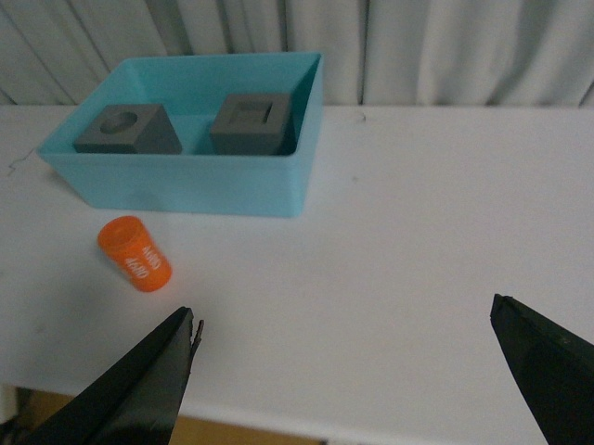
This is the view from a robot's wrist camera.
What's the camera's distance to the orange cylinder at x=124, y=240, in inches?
Around 13.9 in.
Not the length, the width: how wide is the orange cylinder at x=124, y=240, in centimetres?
Around 4.0 cm.
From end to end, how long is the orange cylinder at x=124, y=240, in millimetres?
Around 90 mm.
